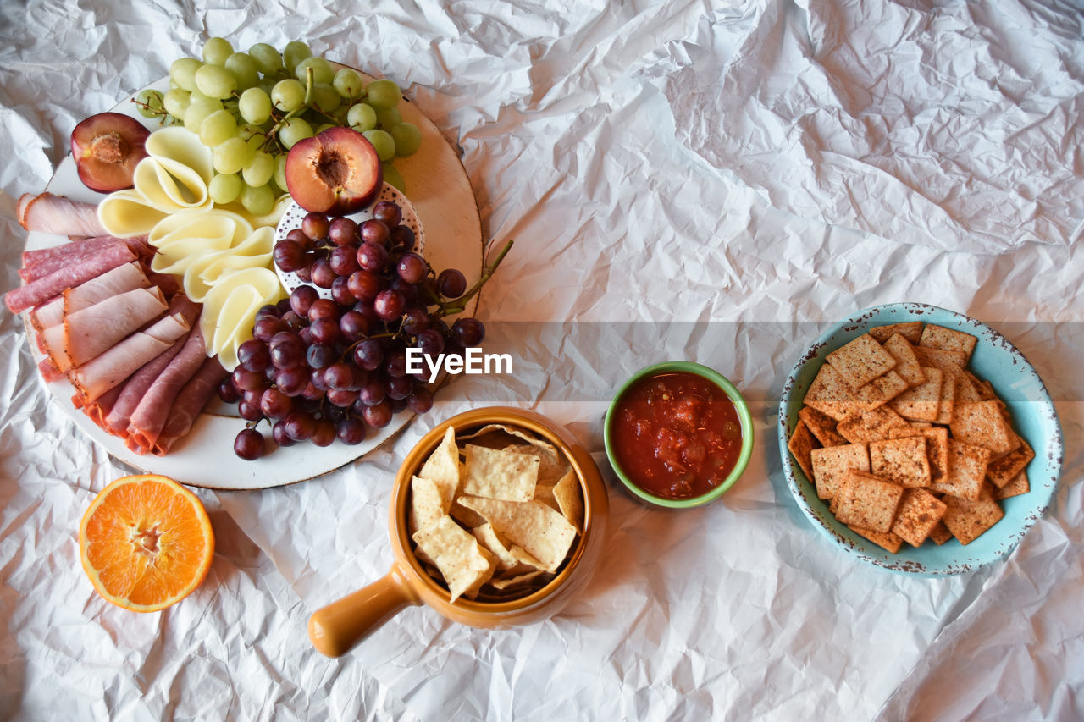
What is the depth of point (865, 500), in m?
0.61
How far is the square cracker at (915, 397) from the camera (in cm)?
61.9
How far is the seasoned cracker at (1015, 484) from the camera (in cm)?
61.6
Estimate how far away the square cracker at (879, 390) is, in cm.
62.0
